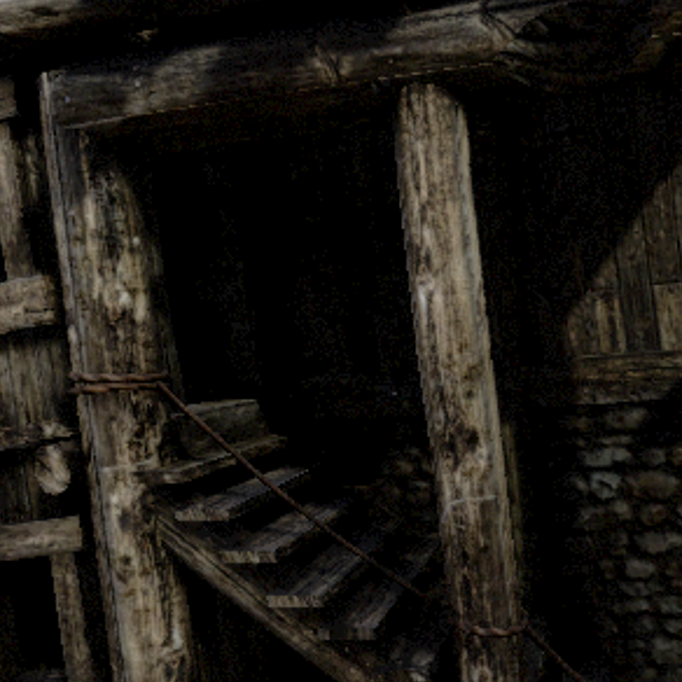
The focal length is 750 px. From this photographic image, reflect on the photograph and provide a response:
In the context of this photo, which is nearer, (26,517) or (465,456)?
(465,456)

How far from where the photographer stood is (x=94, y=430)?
493cm

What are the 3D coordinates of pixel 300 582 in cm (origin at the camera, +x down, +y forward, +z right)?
(156, 467, -25)

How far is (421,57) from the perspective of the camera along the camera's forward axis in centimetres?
418

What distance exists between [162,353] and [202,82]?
178 centimetres

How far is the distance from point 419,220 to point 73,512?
3131 mm

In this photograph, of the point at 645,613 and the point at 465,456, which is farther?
the point at 645,613

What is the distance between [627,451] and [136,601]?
391 cm

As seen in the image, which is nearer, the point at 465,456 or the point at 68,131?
the point at 465,456

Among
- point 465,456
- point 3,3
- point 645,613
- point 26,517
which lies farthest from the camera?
point 645,613

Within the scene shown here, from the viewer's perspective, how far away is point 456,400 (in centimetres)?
414

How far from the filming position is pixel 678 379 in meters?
5.72

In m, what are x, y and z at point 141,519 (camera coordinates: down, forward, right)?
(1.17, 4.87, -1.25)

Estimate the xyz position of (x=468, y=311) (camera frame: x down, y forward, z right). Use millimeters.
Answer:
(-142, 4172, 729)

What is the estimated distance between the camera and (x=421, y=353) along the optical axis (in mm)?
4276

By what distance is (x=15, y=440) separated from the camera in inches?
210

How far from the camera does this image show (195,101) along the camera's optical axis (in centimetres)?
464

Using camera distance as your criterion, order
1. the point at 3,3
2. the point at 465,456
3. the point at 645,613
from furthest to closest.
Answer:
the point at 645,613 > the point at 3,3 > the point at 465,456

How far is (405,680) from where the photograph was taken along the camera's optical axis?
13.7 feet

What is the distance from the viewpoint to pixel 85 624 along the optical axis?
5205mm

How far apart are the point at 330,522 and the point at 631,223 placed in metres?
3.34

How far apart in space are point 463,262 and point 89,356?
2.42 meters

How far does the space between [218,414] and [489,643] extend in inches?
109
